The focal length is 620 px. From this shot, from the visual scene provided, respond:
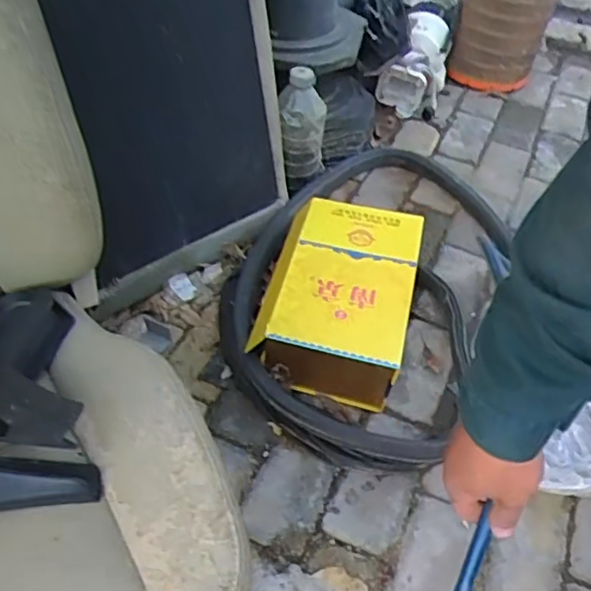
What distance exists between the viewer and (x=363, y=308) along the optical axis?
0.872 m

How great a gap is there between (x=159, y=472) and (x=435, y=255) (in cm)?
74.5

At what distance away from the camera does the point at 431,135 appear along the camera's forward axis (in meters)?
1.399

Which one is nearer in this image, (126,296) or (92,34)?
(92,34)

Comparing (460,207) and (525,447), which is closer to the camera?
(525,447)

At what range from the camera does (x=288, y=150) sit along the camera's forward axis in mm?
1109

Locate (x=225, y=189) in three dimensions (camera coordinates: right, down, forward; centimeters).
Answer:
(-11.9, -18.0, 105.6)

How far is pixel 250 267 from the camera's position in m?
1.009

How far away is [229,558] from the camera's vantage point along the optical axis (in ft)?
1.616

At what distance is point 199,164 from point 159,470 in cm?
59.9

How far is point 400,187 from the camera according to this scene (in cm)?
126.9

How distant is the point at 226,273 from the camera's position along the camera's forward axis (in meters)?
1.065

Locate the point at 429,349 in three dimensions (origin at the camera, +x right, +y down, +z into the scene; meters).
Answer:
(0.213, 0.086, 0.984)

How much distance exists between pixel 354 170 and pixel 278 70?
0.829 ft

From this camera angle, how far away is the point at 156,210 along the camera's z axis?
3.345ft

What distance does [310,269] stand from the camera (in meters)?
0.911

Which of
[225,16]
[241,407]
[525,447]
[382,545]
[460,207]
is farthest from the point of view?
[460,207]

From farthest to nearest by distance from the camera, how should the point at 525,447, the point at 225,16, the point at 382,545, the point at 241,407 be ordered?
1. the point at 225,16
2. the point at 241,407
3. the point at 382,545
4. the point at 525,447

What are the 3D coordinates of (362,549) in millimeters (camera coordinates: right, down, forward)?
(83, 316, 771)

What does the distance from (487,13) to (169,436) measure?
4.076 feet

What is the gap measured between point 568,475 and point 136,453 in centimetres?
57.1

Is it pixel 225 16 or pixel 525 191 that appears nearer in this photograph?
pixel 225 16

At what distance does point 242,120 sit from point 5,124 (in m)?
0.548
